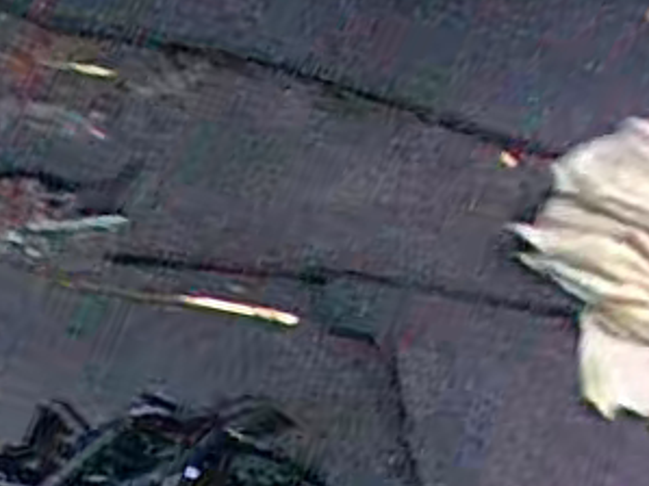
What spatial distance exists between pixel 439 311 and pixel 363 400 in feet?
0.350

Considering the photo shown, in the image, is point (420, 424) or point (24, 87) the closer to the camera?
point (420, 424)

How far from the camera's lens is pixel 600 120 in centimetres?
121.2

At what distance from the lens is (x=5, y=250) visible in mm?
1086

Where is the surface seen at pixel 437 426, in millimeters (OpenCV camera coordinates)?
(89, 145, 952)

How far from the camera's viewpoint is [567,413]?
0.978 meters

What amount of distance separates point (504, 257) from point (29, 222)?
0.442 metres

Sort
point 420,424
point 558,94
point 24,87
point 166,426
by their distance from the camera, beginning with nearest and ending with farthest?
point 166,426, point 420,424, point 558,94, point 24,87

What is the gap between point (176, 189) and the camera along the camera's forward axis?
1171 millimetres

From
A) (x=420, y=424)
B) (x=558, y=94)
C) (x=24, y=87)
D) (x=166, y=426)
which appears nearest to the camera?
(x=166, y=426)

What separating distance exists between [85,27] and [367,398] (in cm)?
50.5

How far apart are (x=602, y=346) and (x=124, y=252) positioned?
43.5 centimetres

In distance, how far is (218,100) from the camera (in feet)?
3.807

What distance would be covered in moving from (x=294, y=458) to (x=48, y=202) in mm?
421

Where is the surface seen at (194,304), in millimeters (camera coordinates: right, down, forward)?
(-111, 53, 1022)

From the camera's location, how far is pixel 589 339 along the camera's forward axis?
3.299 feet

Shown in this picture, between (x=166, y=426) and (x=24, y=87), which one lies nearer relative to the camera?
(x=166, y=426)

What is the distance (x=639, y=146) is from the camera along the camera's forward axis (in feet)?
3.635

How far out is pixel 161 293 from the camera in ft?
3.334

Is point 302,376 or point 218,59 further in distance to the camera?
point 218,59

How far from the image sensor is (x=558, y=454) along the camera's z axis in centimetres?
97.0

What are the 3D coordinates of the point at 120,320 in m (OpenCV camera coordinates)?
(-0.170, 0.064, 0.992)

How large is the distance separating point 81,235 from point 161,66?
0.214 metres
